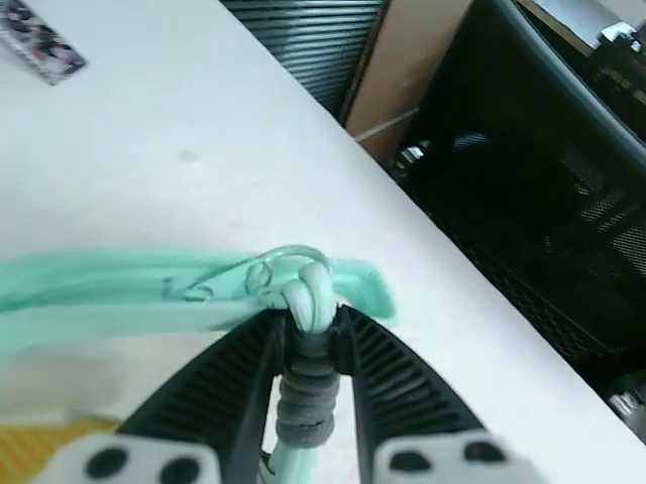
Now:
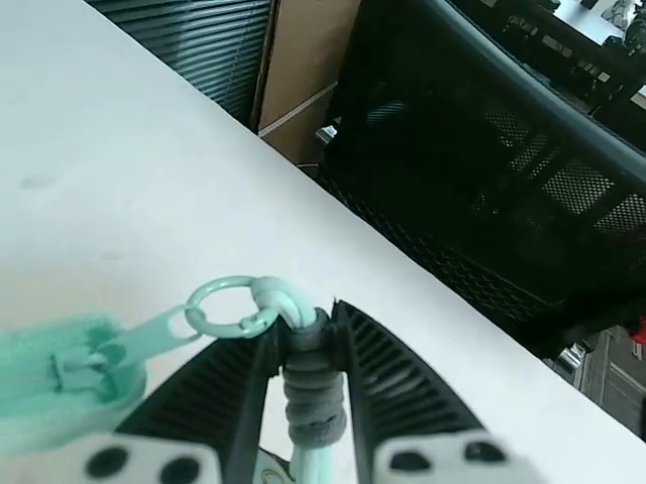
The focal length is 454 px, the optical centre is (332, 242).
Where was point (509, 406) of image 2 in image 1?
[582, 461]
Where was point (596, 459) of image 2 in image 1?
out of view
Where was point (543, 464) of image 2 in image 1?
out of view
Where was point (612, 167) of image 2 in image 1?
out of view
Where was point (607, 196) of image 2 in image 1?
out of view
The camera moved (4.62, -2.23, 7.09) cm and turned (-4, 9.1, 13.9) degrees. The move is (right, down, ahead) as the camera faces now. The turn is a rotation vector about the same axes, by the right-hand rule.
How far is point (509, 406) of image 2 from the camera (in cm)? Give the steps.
In image 1: (582, 461)
Lens distortion: small
Corrected for the turn = (582, 461) rotated by (4, -9.1, -13.9) degrees = (527, 358)
Parallax in y = 358 - 406 = -48 px
Pixels from centre = 358 - 242 = 116 px
Depth = (focal length * move down - pixels from centre * move ahead) / parallax = (454 * (-2.23) - 116 * 7.09) / (-48) = (-1012.42 - 822.44) / (-48) = -1834.86 / (-48) = 38.2 cm
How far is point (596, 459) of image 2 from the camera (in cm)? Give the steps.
In image 1: out of view, so can't triangulate
Depth by eye: about 37.9 cm
